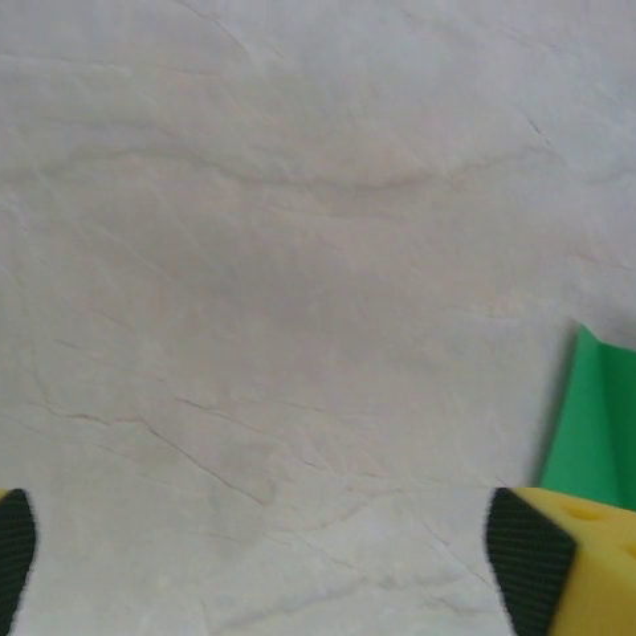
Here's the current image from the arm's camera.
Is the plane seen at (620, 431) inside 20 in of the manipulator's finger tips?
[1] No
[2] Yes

[2] Yes

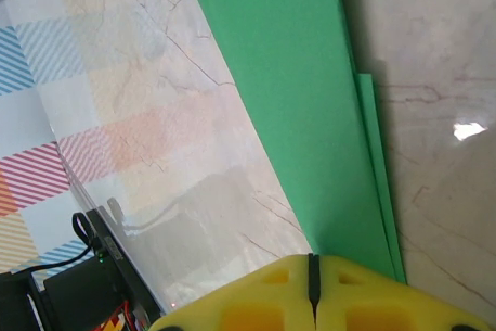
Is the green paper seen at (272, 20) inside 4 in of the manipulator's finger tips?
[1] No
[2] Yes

[2] Yes

